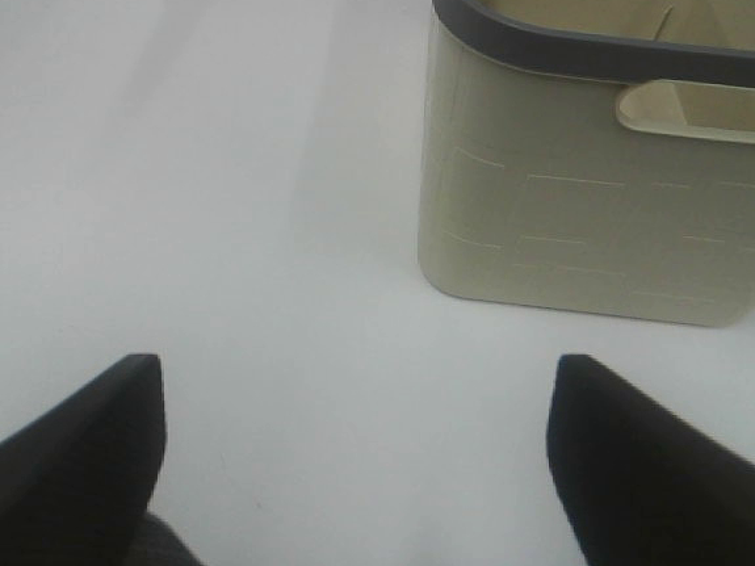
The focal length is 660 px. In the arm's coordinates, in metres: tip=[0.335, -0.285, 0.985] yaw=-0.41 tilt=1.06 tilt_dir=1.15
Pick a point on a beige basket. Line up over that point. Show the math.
Beige basket: pixel (569, 200)
Going straight down, the gripper lands: below the image
Gap right in the image ≈ 0.113 m
Gap up in the image ≈ 0.169 m
Image right, in the arm's axes = (cos(yaw), sin(yaw)) = (cos(-0.41), sin(-0.41)) = (0.917, -0.399)
Image up, in the arm's axes = (-sin(yaw), cos(yaw)) = (0.399, 0.917)
Move = gap right * image right + gap up * image up = 0.113 * (0.917, -0.399) + 0.169 * (0.399, 0.917) = (0.171, 0.110) m
Target = tip + move = (0.335, -0.285) + (0.171, 0.110) = (0.506, -0.175) m
Length of the move = sqrt(0.171^2 + 0.110^2) = 0.203 m
Lined up to begin with (within 0.02 m)? 0.203 >= 0.02, so no
